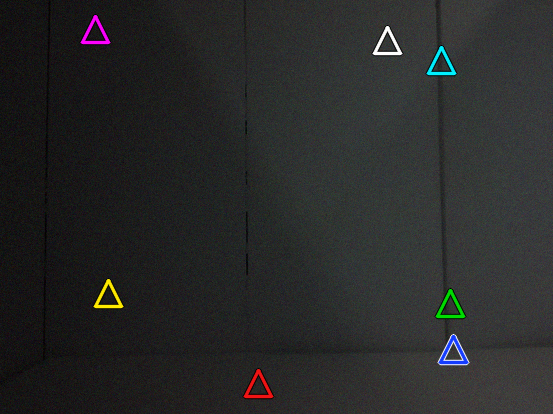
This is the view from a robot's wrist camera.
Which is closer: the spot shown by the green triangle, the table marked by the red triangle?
The table marked by the red triangle

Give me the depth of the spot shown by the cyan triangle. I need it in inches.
41.5 inches

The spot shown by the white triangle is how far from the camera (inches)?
41.0 inches

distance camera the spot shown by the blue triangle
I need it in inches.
41.4 inches

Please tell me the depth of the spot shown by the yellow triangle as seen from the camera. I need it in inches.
39.5 inches

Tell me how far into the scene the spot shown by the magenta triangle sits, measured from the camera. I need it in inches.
39.4 inches

